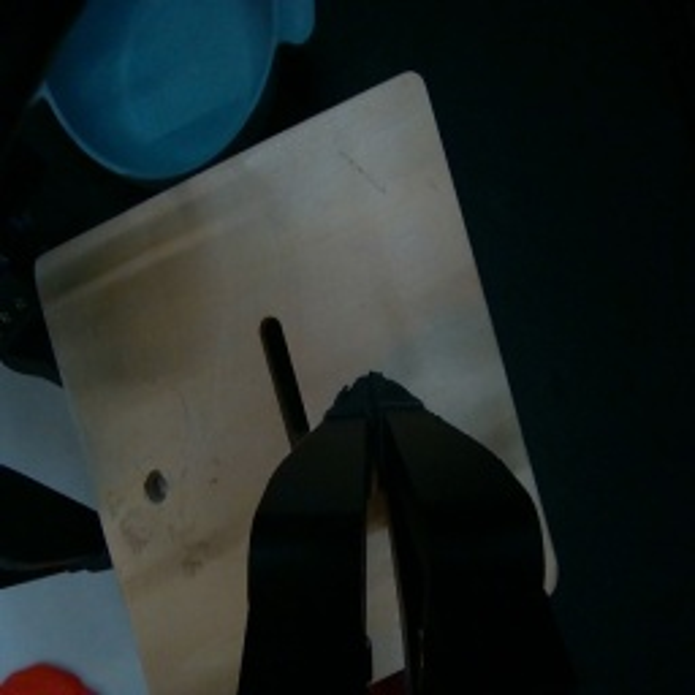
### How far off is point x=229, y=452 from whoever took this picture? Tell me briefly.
That's 15.4 centimeters.

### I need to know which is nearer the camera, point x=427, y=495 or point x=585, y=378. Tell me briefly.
Should be point x=427, y=495.

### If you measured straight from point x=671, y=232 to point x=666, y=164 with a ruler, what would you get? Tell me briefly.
Roughly 3.1 centimeters.

